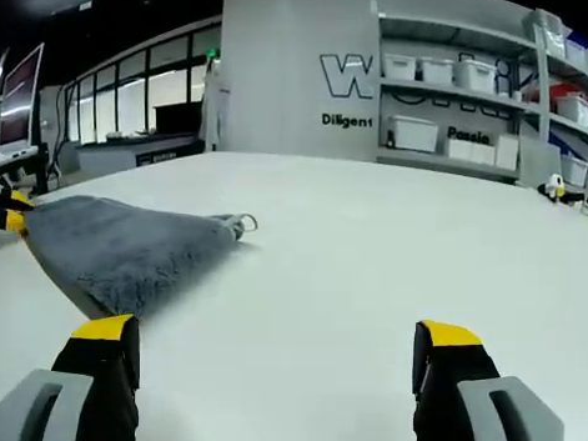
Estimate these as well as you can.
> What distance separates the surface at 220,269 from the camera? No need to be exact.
About 25 cm
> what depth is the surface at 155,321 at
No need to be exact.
About 17 cm
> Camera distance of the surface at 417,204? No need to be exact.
About 49 cm
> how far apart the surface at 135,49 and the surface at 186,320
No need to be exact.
About 530 cm
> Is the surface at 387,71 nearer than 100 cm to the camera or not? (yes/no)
No
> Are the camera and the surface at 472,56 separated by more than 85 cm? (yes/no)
Yes
